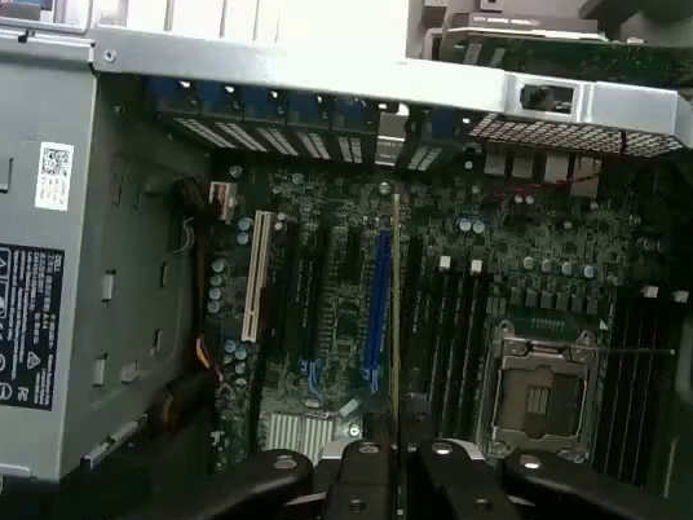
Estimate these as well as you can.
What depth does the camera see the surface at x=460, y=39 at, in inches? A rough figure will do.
11 inches, roughly.
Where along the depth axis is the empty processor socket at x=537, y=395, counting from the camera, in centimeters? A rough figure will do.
Depth: 34 centimeters.
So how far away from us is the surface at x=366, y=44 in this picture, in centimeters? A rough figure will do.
That's 35 centimeters.
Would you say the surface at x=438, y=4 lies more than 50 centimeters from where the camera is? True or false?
false
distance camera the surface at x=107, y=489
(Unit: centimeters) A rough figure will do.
23 centimeters.
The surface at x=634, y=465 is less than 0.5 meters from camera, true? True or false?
true
